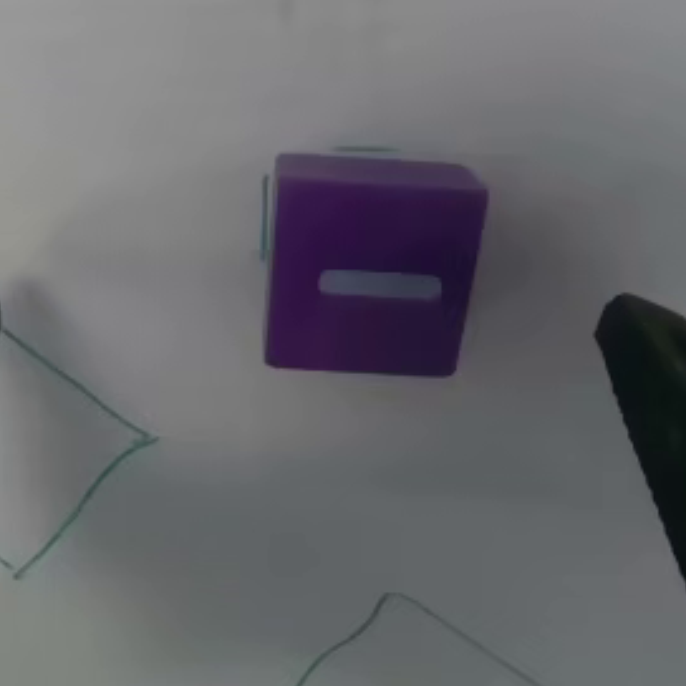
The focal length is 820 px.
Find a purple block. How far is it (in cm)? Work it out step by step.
Location: (377, 215)
Opposite edges: (370, 373), (382, 159)
Apparent size = sqrt((382 - 370)**2 + (373 - 159)**2) = 214 px
True size ~ 3.2 cm
Depth = focal length * true size / apparent size = 820 * 3.2 / 214 = 12.3 cm
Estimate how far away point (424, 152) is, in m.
0.126
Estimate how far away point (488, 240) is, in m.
0.132
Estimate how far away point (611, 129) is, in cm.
12.5
